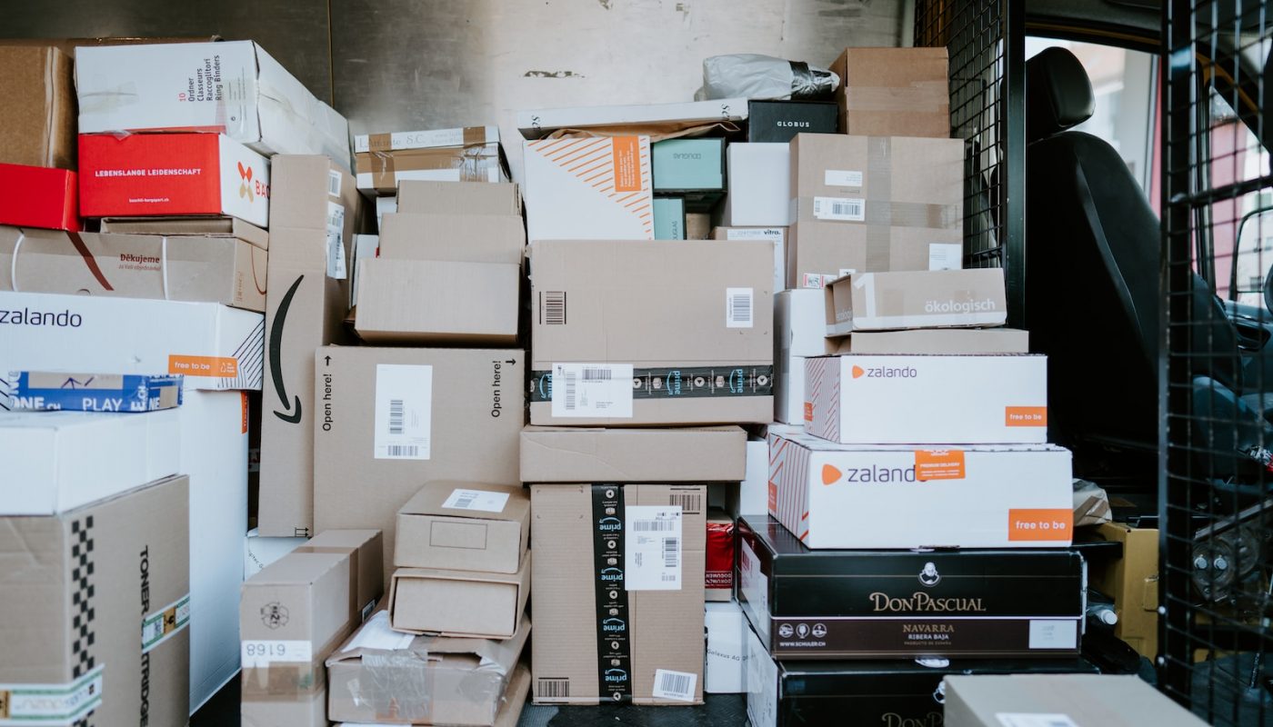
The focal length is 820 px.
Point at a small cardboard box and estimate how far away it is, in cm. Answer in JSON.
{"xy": [171, 177], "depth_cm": 131.4}
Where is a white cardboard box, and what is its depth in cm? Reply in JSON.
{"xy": [919, 494], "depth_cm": 109.4}
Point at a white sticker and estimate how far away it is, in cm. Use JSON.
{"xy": [404, 412], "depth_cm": 129.2}
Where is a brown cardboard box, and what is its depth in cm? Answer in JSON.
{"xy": [301, 330], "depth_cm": 137.8}
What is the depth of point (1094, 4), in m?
1.730
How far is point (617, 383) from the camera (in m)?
1.259
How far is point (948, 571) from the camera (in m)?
1.076
